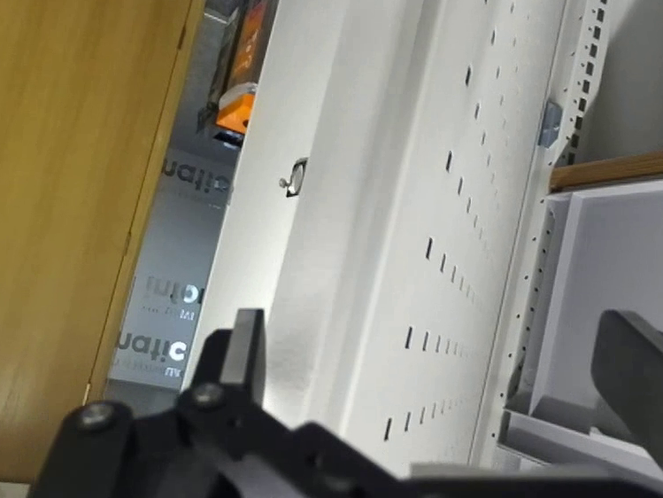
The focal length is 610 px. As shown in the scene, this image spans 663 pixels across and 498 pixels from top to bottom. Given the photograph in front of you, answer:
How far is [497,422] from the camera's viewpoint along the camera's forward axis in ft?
2.294

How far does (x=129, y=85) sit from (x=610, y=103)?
2369mm

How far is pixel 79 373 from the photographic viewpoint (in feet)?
8.601

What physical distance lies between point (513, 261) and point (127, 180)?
2326 mm

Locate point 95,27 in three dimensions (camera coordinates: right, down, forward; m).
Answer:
(-1.057, -0.987, 2.683)

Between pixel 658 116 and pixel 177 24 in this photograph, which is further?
pixel 177 24

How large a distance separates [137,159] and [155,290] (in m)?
0.625

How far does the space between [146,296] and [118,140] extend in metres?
0.740

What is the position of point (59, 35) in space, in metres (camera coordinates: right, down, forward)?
(-1.187, -0.930, 2.615)

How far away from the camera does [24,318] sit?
8.279 feet

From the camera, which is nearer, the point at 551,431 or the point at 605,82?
the point at 551,431

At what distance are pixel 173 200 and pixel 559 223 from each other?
2443 mm

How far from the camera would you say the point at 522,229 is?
0.757m

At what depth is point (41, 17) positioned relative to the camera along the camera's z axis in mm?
2582

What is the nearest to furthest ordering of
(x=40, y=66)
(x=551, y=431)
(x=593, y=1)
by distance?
(x=551, y=431) → (x=593, y=1) → (x=40, y=66)

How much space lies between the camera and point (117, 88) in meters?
2.724

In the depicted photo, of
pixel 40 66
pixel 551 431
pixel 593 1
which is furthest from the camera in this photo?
pixel 40 66

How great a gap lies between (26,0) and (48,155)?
662 mm

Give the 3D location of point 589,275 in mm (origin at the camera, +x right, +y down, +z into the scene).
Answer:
(285, 29, 680)

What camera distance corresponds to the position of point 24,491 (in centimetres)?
250.8

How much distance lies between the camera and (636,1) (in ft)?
2.919

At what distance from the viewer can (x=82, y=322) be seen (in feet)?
8.628

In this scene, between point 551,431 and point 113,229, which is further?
point 113,229
